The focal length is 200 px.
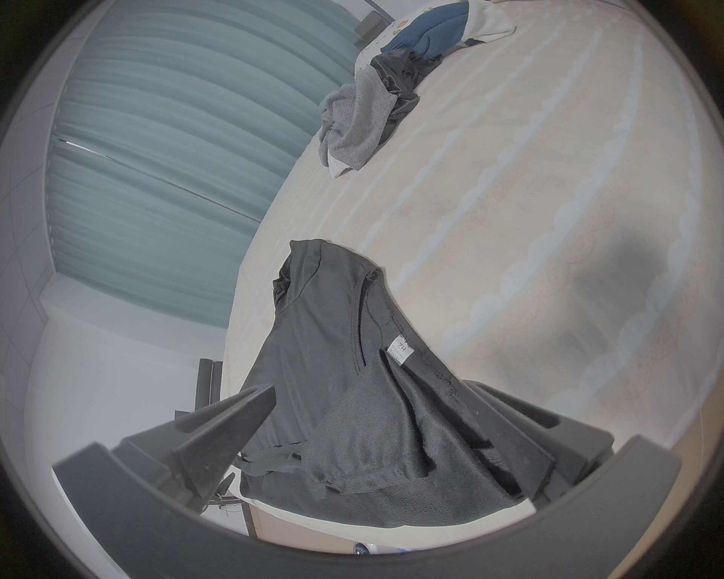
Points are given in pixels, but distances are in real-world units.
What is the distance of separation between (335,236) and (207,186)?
1573 millimetres

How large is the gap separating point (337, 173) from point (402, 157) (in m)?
0.171

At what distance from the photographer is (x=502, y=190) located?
12.5 centimetres

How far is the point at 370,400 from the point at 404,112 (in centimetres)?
41.2

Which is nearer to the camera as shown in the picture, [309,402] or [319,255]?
[309,402]

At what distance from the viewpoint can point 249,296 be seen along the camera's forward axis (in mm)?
724

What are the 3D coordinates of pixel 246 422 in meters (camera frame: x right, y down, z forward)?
(-0.048, 0.055, 0.064)

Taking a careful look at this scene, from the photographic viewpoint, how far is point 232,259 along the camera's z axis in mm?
1659

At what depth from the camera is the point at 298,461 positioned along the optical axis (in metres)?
0.200

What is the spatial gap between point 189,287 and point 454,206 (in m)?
2.480

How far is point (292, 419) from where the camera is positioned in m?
0.240

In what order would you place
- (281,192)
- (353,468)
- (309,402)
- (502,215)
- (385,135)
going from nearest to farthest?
(502,215)
(353,468)
(309,402)
(385,135)
(281,192)

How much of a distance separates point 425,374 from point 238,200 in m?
1.730

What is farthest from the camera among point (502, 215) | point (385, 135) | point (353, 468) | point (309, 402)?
point (385, 135)

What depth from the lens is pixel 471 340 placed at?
11.9cm

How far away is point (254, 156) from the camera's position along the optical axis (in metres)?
1.124

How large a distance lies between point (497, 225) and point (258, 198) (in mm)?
1665

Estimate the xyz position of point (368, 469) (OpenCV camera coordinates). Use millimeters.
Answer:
(6, 157, 133)

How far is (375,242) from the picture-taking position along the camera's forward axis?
0.729 ft

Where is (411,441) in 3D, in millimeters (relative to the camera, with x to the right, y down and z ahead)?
(36, 109, 117)

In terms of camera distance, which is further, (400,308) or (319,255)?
(319,255)

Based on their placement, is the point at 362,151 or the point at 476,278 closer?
the point at 476,278

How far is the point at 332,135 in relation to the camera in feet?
0.963
